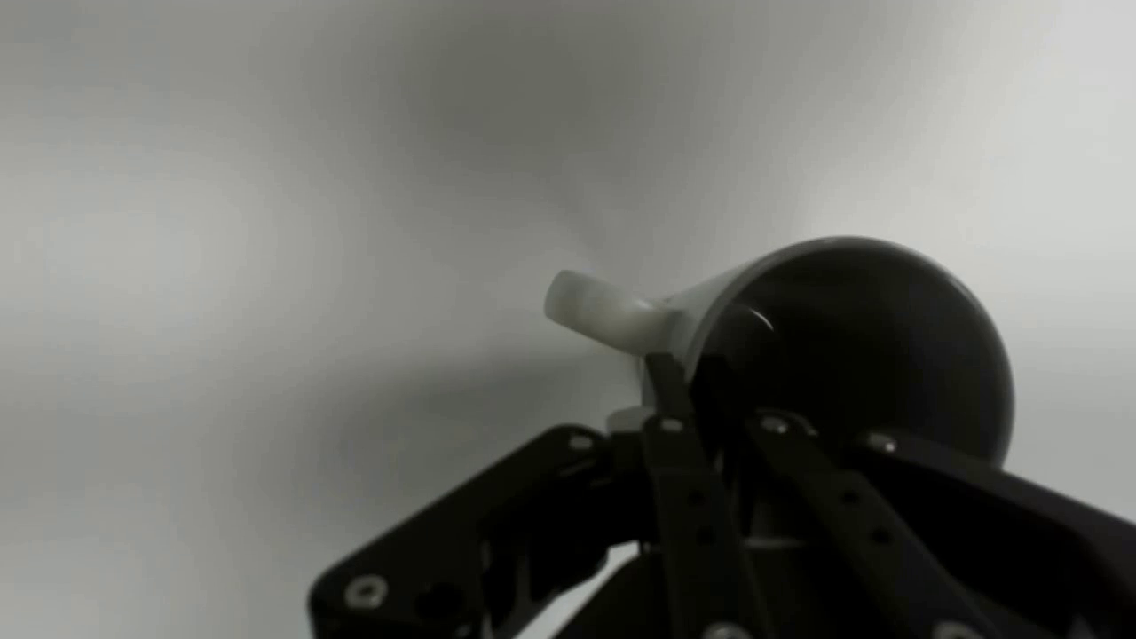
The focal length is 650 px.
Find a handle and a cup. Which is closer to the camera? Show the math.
Handle: at (625, 320), depth ≈ 20.4 cm
Cup: at (849, 329), depth ≈ 22.6 cm
Compare the depths: 20.4 < 22.6
Closer to the camera: handle
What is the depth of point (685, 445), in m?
0.121
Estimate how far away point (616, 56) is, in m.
0.275
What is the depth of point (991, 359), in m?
0.180
